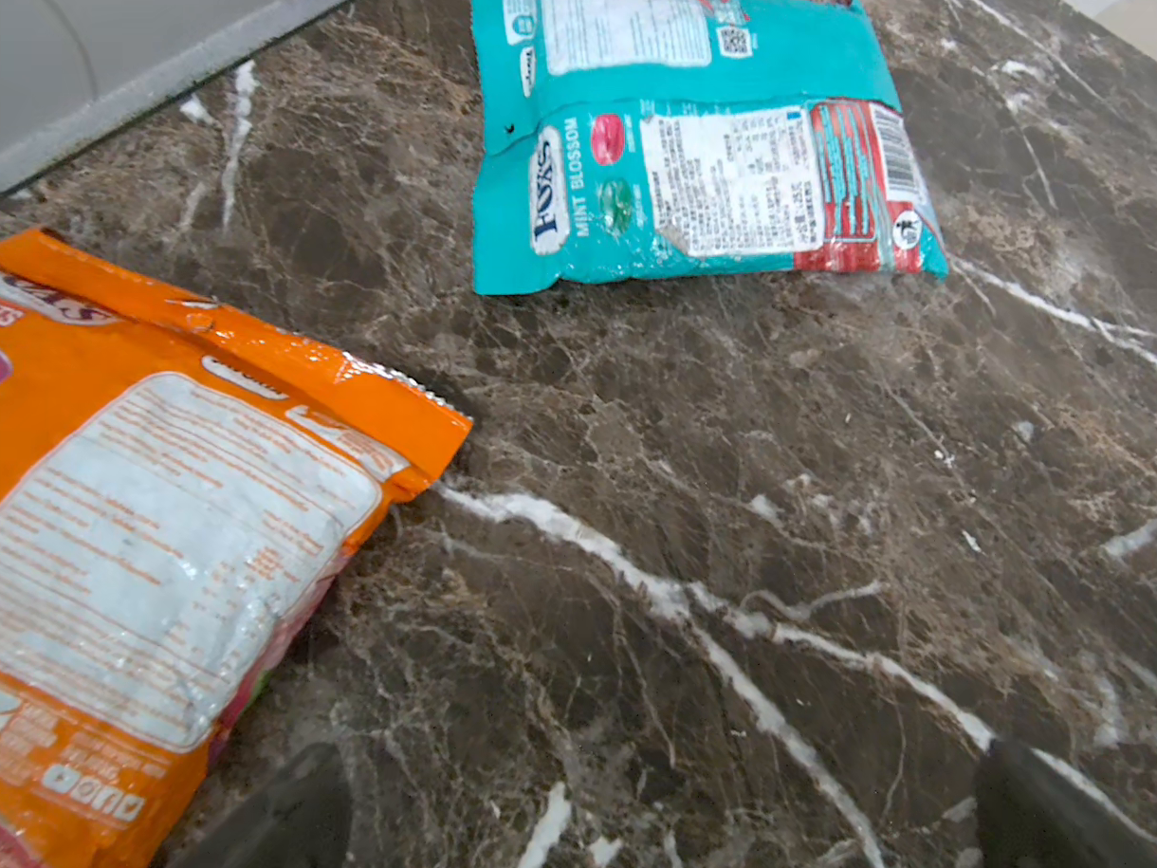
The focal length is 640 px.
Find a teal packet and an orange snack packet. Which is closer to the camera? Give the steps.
Teal packet: at (695, 151), depth ≈ 21.6 cm
Orange snack packet: at (56, 543), depth ≈ 12.4 cm
Depths: 12.4 < 21.6
Answer: orange snack packet
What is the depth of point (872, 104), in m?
0.229
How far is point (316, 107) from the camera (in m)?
0.222
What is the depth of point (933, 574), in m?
0.196
